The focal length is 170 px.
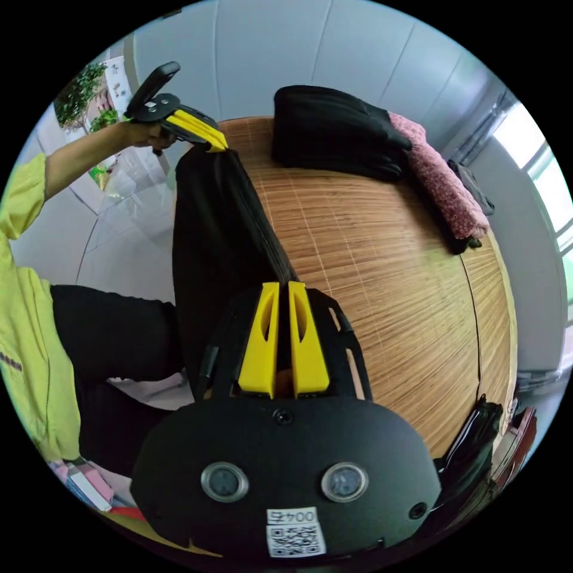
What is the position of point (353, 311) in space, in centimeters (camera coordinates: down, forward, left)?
(3.3, 27.7, -11.5)

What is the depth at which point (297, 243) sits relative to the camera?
299 millimetres

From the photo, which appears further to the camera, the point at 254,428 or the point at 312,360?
the point at 312,360

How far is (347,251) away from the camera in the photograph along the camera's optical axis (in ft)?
1.003

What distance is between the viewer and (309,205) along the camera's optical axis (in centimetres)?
32.5

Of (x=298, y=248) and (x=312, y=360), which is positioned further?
(x=298, y=248)

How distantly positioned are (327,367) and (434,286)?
0.422 meters

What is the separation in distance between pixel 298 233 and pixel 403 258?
0.244m

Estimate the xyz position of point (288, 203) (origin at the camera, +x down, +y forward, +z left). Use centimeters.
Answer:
(-18.6, 32.0, -0.1)

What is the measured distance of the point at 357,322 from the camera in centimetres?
27.3

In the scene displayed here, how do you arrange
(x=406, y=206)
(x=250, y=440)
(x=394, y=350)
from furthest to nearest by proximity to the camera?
(x=406, y=206)
(x=394, y=350)
(x=250, y=440)

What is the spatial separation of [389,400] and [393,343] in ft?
0.368

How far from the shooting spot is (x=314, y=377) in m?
0.062

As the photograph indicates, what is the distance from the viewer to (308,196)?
13.01 inches

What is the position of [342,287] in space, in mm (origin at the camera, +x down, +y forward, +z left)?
(-8, 286, -98)

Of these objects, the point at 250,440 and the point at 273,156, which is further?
the point at 273,156

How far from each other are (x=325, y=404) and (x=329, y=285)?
0.249 m

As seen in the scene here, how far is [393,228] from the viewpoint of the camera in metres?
0.337

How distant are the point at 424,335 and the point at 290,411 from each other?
1.246ft

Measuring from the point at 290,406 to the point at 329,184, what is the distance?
0.434 meters

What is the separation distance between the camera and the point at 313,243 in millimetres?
302

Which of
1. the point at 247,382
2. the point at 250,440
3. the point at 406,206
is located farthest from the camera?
the point at 406,206

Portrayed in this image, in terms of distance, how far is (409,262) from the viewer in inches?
12.53
